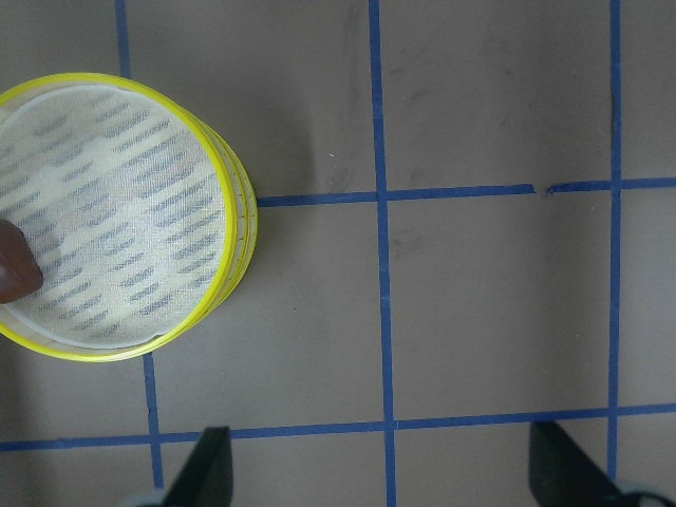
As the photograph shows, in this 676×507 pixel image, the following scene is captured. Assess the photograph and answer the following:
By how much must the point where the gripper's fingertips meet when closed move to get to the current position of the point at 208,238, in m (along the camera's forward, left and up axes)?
(0.242, 0.119, 0.070)

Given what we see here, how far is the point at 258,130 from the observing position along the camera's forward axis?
0.478 metres

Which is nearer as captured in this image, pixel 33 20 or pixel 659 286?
pixel 33 20

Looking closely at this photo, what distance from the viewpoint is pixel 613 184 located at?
0.490 metres

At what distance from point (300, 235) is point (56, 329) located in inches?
8.93

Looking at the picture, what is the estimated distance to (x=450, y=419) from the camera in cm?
51.4

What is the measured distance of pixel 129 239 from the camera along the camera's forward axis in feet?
1.320

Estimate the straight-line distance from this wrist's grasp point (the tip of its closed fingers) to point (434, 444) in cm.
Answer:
39.4

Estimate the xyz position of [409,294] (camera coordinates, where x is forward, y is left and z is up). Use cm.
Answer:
(49.9, -7.0, -4.1)

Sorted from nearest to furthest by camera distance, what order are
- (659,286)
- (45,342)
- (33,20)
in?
(45,342), (33,20), (659,286)

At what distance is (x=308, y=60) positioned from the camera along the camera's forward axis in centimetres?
47.2

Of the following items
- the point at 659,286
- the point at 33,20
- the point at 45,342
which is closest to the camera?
the point at 45,342

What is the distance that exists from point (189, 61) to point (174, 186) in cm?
14.9

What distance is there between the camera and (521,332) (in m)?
0.505

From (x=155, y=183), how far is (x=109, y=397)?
0.248 metres

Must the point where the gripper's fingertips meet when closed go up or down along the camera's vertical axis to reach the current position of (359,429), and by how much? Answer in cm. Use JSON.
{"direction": "down", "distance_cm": 12.6}

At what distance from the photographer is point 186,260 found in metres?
0.404

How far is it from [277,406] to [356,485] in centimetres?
12.1

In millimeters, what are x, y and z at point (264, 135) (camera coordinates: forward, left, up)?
(479, 74, 115)

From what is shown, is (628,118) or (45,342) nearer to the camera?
(45,342)

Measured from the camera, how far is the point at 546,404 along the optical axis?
1.686 feet

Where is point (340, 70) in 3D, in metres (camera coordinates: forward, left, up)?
(0.474, 0.000, 0.177)

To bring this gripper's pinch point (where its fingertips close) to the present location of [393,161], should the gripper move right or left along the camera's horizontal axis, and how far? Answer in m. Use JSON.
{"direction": "right", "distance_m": 0.041}

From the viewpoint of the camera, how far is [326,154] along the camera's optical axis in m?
0.482

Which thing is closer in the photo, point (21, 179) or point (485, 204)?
point (21, 179)

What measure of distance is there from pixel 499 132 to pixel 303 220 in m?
0.211

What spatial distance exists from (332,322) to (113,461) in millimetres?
272
